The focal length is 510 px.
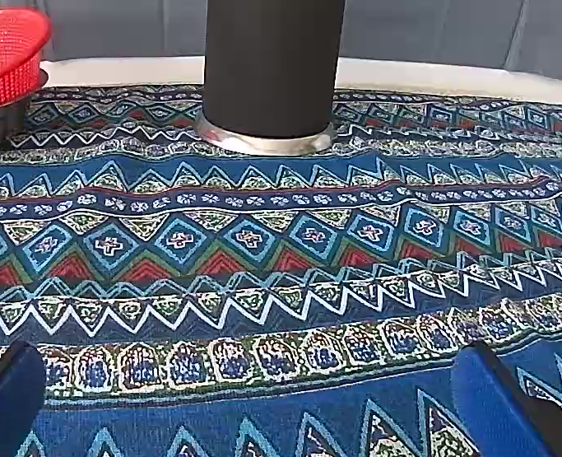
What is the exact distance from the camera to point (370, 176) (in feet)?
1.181

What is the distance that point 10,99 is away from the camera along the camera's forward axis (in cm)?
30.6

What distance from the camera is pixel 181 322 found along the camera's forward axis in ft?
0.702

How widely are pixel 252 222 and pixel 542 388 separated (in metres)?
0.180

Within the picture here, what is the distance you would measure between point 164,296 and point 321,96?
221mm

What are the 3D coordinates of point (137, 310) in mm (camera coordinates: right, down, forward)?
(-63, 37, 218)

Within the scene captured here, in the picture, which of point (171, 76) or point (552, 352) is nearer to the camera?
point (552, 352)

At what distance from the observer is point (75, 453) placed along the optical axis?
0.149 m

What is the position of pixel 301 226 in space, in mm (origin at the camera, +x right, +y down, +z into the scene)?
(12, -1, 293)

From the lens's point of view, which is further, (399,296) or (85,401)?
(399,296)

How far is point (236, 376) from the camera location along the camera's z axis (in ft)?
0.624

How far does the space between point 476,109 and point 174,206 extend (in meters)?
0.418

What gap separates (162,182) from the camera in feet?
1.063

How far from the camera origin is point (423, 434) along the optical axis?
17.4 centimetres

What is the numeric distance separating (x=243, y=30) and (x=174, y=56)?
29.3 cm

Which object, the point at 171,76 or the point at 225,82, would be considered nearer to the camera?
the point at 225,82

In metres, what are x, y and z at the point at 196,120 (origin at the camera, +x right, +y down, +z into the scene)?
(-0.071, -0.091, 0.416)

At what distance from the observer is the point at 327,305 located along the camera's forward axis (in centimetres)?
23.4

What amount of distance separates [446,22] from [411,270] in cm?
55.4

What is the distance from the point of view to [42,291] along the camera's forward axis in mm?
215

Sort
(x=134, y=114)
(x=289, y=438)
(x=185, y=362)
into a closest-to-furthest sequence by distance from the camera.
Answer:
(x=289, y=438) < (x=185, y=362) < (x=134, y=114)

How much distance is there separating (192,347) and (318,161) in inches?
8.27

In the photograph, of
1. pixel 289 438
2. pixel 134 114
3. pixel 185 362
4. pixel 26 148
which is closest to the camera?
pixel 289 438
